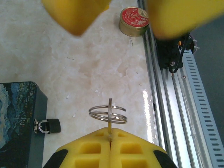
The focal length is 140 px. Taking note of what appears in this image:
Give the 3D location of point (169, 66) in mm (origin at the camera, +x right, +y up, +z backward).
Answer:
(170, 53, -393)

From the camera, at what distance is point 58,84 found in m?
0.36

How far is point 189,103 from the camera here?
1.186ft

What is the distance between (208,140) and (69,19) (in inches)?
15.77

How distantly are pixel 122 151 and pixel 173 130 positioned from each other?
1.003 ft

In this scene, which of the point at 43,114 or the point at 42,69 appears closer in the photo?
the point at 43,114

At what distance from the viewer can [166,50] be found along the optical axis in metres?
0.41

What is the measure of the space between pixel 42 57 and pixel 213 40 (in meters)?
0.56

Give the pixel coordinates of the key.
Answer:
(110,105)

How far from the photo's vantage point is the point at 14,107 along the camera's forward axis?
251 millimetres

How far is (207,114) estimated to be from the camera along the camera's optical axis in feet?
1.15

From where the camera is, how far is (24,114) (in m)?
0.25

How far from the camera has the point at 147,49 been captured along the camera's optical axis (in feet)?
1.42

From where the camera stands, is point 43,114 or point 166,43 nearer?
point 43,114

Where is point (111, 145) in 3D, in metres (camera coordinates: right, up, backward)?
(0.001, -0.030, -0.068)

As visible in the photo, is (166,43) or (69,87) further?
(166,43)

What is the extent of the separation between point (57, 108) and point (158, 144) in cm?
25.2

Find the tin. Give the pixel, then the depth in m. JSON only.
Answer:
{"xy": [17, 119], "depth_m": 0.243}

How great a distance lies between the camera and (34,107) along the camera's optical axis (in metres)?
0.26
